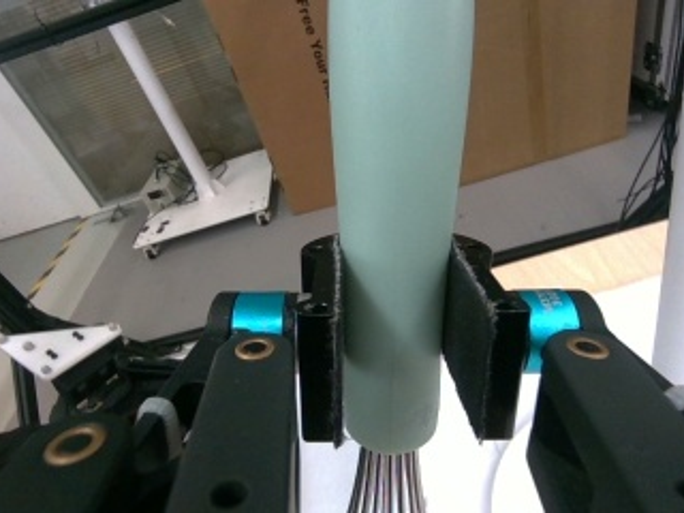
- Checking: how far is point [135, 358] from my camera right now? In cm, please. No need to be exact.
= 41
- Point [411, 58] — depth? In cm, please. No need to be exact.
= 8
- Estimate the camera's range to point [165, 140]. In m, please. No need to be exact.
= 2.60
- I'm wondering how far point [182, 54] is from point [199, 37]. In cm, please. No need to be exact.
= 12
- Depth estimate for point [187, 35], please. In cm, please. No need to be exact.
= 223
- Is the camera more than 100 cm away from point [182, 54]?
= Yes.
